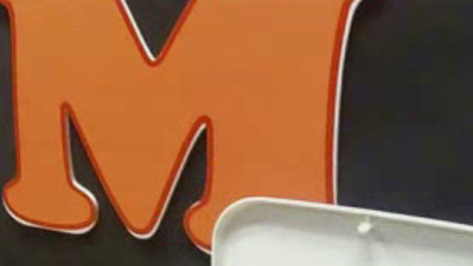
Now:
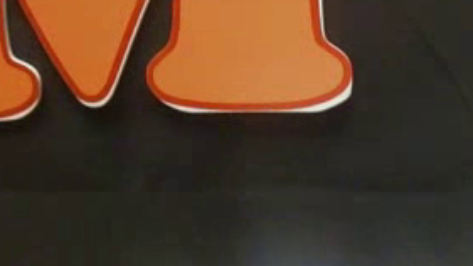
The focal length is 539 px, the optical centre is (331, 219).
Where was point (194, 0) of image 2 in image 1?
[224, 164]
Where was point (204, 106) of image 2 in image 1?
hidden
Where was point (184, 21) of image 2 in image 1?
[216, 181]
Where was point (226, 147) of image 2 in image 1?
out of view
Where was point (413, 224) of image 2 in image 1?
out of view
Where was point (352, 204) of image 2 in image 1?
out of view
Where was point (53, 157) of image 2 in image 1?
out of view
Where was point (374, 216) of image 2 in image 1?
out of view
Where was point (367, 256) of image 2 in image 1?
out of view
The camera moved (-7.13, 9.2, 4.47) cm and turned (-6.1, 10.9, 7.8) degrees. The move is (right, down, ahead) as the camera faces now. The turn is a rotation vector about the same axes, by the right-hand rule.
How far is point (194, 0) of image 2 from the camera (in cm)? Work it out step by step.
Match in image 1: (224, 164)
Lens distortion: too large to triangulate
Depth by eye ≈ 33.0 cm
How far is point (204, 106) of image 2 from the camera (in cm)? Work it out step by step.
Match in image 1: hidden, so can't triangulate
Depth by eye ≈ 37.1 cm
